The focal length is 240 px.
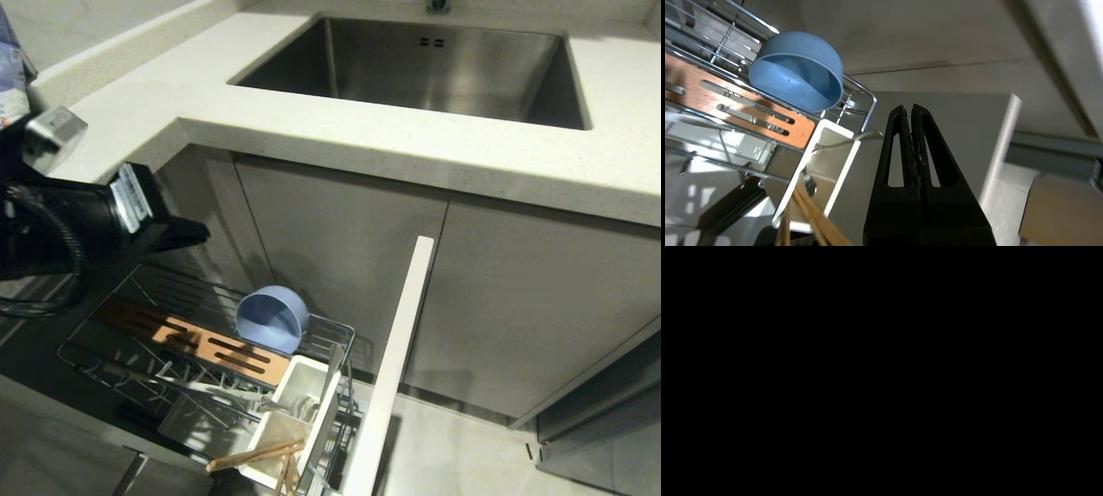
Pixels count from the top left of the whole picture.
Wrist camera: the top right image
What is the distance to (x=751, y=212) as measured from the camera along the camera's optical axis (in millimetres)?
632

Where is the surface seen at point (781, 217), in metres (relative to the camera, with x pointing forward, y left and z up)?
(0.337, 0.142, -0.132)

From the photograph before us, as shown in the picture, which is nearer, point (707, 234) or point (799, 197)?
point (799, 197)

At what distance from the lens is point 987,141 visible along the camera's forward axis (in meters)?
0.28

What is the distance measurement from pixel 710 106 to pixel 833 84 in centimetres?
14.7

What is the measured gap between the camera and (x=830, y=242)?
1.093ft

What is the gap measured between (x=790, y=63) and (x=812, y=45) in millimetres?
80

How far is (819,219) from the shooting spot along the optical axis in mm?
355

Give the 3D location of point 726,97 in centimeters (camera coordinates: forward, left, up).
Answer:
(28.9, 18.6, 3.1)

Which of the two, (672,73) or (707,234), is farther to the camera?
(707,234)

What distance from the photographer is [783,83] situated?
34.9cm

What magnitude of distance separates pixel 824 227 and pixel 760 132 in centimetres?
15.8

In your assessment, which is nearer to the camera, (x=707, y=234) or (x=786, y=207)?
(x=786, y=207)

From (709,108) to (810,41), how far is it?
138 mm

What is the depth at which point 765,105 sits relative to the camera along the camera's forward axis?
31.4 centimetres

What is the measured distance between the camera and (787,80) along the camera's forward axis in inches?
13.98

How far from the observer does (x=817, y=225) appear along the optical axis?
1.156 feet
